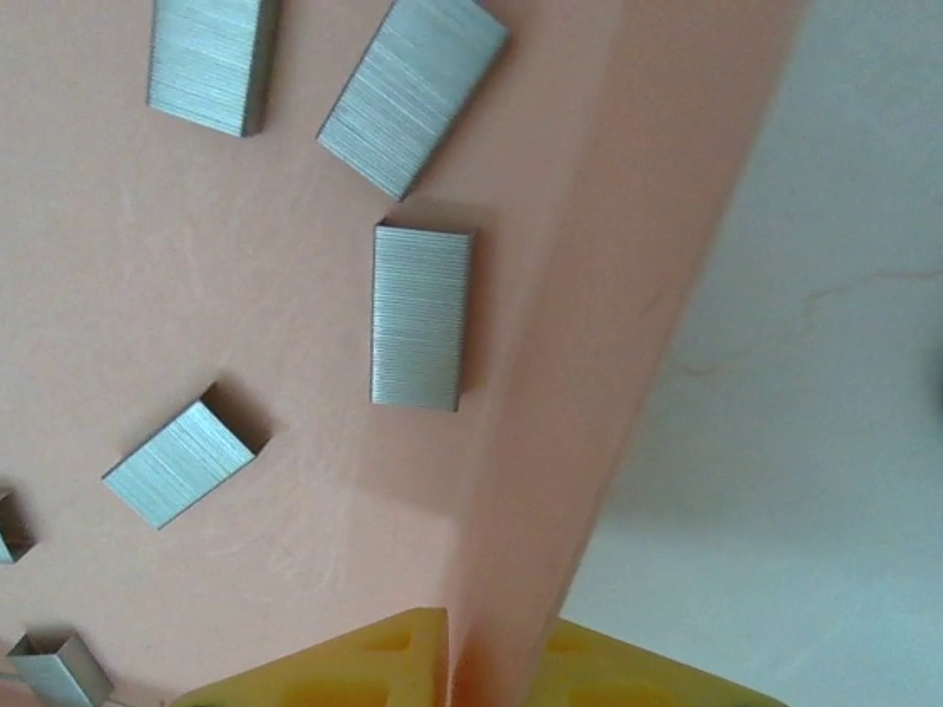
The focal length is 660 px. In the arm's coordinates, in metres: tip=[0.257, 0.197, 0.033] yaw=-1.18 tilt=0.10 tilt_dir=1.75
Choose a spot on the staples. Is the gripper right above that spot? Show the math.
Staples: at (419, 315)
Spot straight below the gripper: (476, 637)
Error right in the picture ≈ -0.009 m
Error up in the picture ≈ 0.044 m
Picture right, in the arm's axes = (cos(yaw), sin(yaw)) = (cos(-1.18), sin(-1.18)) = (0.381, -0.925)
Picture up, in the arm's axes = (-sin(yaw), cos(yaw)) = (0.925, 0.381)
Move = error right × picture right + error up × picture up = -0.009 × (0.381, -0.925) + 0.044 × (0.925, 0.381) = (0.037, 0.025) m
Target = tip + move = (0.257, 0.197) + (0.037, 0.025) = (0.294, 0.222) m
Distance to move = √(0.037² + 0.025²) = 0.045 m
Lined up (within 0.02 m)? 0.045 ≥ 0.02, so no
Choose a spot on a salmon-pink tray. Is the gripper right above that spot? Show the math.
Salmon-pink tray: at (607, 253)
Spot straight below the gripper: (476, 637)
Error right in the picture ≈ 0.013 m
Error up in the picture ≈ 0.055 m
Picture right, in the arm's axes = (cos(yaw), sin(yaw)) = (cos(-1.18), sin(-1.18)) = (0.381, -0.925)
Picture up, in the arm's axes = (-sin(yaw), cos(yaw)) = (0.925, 0.381)
Move = error right × picture right + error up × picture up = 0.013 × (0.381, -0.925) + 0.055 × (0.925, 0.381) = (0.056, 0.009) m
Target = tip + move = (0.257, 0.197) + (0.056, 0.009) = (0.313, 0.206) m
Distance to move = √(0.056² + 0.009²) = 0.057 m
Lined up (within 0.02 m)? 0.057 ≥ 0.02, so no
